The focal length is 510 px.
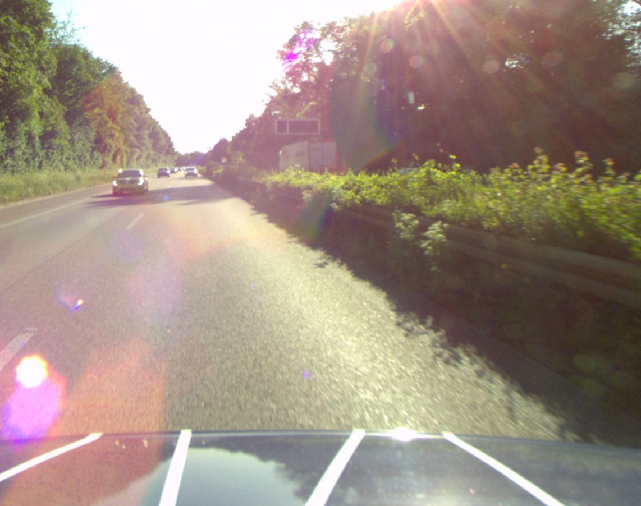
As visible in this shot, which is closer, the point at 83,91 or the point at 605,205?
the point at 605,205

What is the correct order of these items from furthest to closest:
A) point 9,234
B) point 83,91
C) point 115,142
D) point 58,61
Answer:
1. point 115,142
2. point 83,91
3. point 58,61
4. point 9,234

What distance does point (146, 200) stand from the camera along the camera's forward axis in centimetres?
2276

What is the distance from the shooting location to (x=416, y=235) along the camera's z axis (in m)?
6.67

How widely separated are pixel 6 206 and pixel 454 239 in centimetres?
2027

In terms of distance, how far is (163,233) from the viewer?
39.2 ft

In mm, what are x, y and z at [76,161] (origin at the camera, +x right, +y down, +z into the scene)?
(-25005, -9038, 47528)

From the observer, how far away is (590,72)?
28.3 meters

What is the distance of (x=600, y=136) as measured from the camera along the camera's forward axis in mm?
28635

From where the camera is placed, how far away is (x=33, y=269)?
773cm

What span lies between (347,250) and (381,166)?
1774 inches

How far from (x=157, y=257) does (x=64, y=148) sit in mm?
40615

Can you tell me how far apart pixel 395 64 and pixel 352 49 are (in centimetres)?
1512

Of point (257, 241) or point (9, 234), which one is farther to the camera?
point (9, 234)

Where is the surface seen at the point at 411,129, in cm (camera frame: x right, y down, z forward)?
(762, -1126, 4873)

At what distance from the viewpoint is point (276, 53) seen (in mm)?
68196

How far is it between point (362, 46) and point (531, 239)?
7976 cm

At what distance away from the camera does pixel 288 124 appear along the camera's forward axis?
61779 mm

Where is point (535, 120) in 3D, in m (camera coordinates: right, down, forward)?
(11.61, -7.74, 32.37)

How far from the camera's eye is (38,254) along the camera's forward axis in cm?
903

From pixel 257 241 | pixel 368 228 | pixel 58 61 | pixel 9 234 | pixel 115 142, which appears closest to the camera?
pixel 368 228

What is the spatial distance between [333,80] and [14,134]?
155 ft
